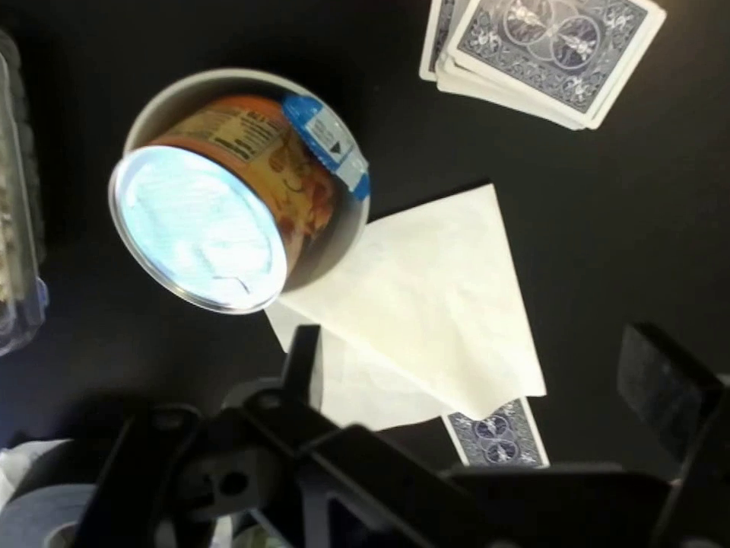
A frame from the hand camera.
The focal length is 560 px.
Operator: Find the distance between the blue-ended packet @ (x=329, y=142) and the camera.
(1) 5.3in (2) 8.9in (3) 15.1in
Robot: 2
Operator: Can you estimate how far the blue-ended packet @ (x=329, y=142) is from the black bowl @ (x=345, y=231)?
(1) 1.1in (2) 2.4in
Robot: 2
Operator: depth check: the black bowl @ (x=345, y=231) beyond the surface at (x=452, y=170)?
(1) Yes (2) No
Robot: 2
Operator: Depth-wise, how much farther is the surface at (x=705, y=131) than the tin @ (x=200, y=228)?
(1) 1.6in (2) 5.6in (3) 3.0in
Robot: 3
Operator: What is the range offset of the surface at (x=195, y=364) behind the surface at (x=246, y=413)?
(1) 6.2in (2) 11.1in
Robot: 2
